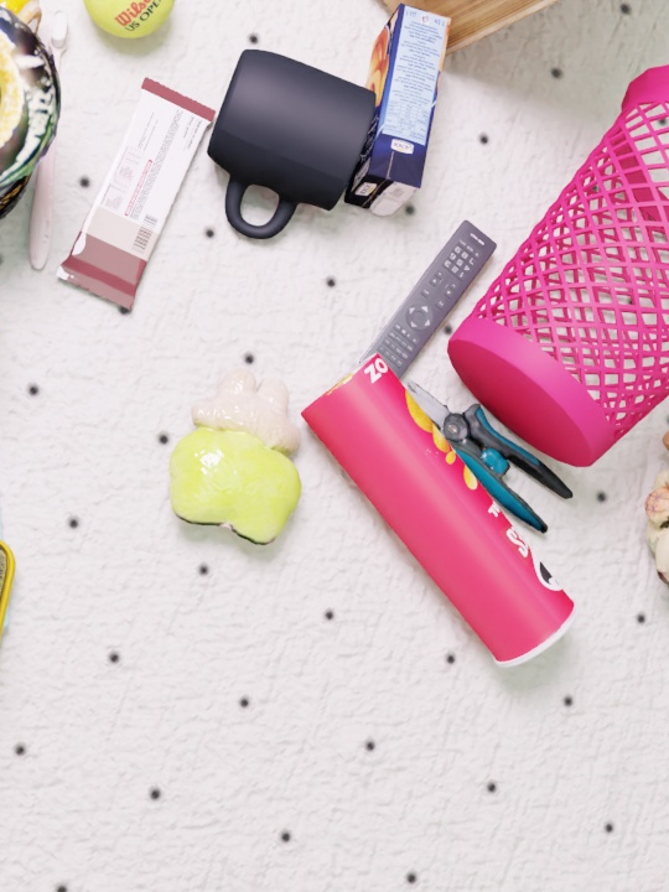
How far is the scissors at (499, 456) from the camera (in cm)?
80.9
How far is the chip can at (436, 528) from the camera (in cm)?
77.2
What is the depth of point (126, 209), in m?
0.779
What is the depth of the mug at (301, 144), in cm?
78.0
